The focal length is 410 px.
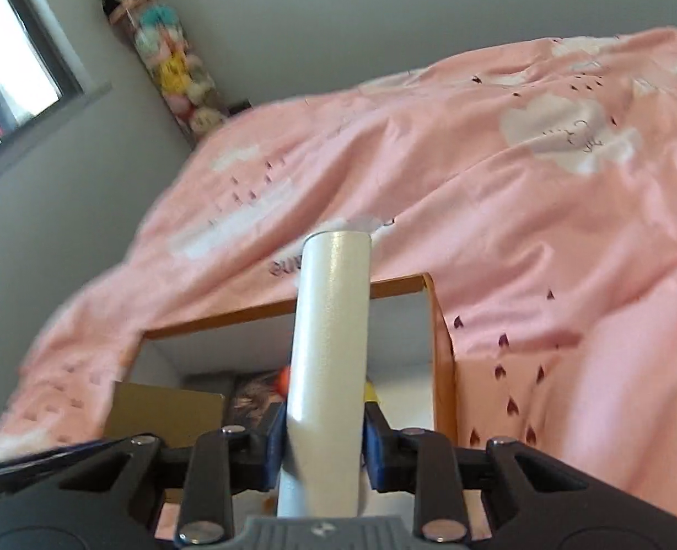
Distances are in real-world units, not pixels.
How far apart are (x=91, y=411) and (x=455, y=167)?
1.821ft

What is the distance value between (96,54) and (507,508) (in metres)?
2.15

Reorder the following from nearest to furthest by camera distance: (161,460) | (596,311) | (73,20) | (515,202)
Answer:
(161,460)
(596,311)
(515,202)
(73,20)

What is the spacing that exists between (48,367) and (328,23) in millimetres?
1774

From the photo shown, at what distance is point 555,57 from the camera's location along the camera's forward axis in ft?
2.44

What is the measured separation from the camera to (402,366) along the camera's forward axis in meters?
0.38

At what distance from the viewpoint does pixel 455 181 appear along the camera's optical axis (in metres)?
0.45

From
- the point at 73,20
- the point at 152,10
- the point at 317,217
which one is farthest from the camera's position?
the point at 152,10

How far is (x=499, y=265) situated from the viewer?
38.3 centimetres

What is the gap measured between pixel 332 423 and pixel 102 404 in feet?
1.52

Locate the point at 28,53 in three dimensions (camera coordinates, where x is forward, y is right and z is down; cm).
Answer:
(131.7, -142.0, -109.0)

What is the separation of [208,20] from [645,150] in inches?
77.54

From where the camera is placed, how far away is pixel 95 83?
1.50m

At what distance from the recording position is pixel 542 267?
367mm

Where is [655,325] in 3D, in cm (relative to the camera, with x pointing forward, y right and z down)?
(22.6, 22.3, 2.9)

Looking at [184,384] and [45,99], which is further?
[45,99]

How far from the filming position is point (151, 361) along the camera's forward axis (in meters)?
0.39

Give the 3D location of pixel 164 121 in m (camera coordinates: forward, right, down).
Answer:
(1.886, -0.878, -0.803)

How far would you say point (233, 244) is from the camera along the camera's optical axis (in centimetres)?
53.8

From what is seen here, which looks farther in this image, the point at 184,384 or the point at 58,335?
the point at 58,335

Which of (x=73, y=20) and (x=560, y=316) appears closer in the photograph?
(x=560, y=316)

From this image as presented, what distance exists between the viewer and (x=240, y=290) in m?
0.52

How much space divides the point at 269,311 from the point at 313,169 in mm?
288
